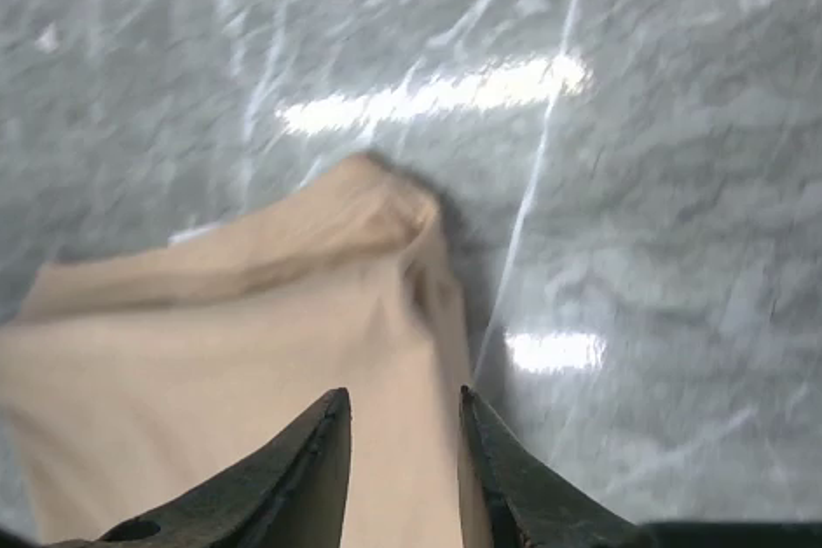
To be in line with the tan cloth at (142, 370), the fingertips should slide 105 mm left.
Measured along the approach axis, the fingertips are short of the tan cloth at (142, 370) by 73 mm.
